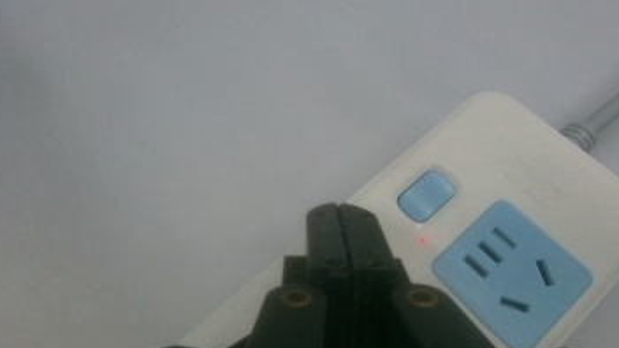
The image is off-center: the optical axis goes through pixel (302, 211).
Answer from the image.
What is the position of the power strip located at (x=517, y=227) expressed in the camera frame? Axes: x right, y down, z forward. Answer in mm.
(65, 5, 115)
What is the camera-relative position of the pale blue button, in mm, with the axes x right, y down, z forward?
(40, -6, 120)
